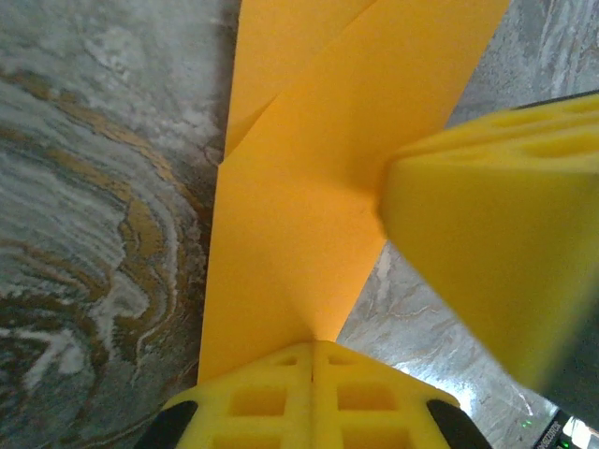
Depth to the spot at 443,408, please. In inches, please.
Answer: Roughly 2.3 in from the viewpoint.
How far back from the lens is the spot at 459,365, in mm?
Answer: 162 mm or so.
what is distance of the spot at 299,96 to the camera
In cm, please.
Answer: That's 6.8 cm.
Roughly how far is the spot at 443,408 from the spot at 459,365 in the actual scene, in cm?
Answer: About 11.7 cm, straight-line.
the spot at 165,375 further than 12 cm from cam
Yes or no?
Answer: No
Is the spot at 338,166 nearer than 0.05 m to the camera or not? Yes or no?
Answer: No
